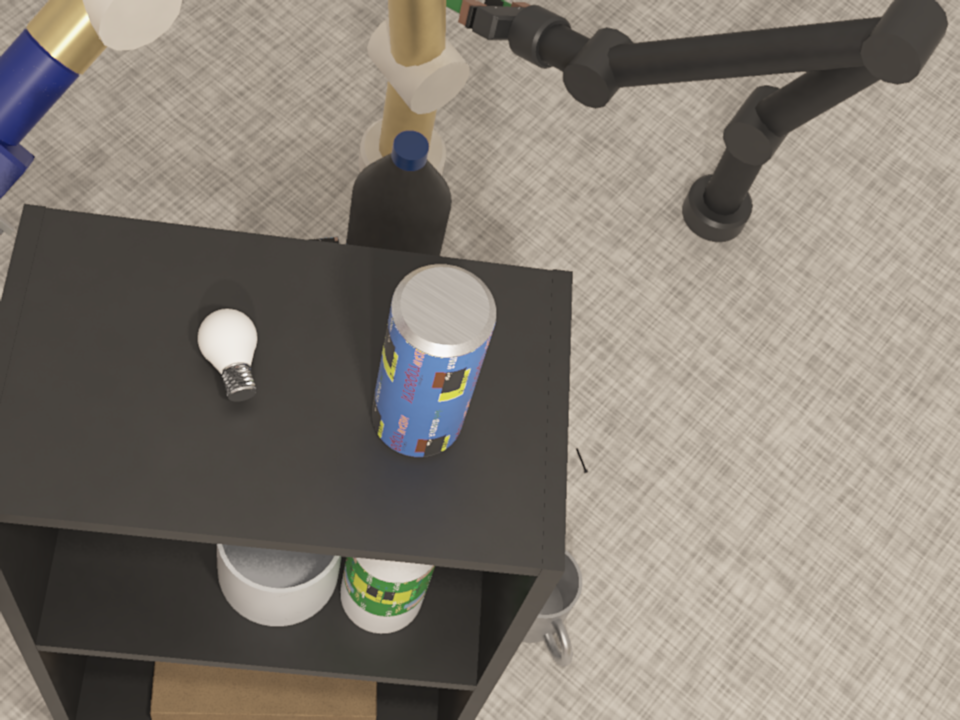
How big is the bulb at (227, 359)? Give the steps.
Physical span: about 4.8 cm
Edge pixels: (227, 309), (227, 394)
Span in the image = 394 - 309 = 85 px
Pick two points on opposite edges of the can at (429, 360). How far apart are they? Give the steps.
Physical span: about 5.1 cm
Edge pixels: (383, 351), (479, 370)
Span in the image = sqrt((479 - 383)^2 + (370 - 351)^2) = 98 px
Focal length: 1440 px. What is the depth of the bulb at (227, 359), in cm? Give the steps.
Distance = focal length * physical span / span in the image = 1440 * 4.8 / 85 = 81.3 cm
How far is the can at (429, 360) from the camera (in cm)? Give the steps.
Distance = focal length * physical span / span in the image = 1440 * 5.1 / 98 = 74.9 cm
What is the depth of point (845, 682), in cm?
136.3
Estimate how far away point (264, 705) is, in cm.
123.5
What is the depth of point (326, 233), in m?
1.506
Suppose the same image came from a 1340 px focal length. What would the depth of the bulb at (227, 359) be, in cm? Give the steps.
Distance = focal length * physical span / span in the image = 1340 * 4.8 / 85 = 75.7 cm
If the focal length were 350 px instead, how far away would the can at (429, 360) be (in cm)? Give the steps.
Distance = focal length * physical span / span in the image = 350 * 5.1 / 98 = 18.2 cm
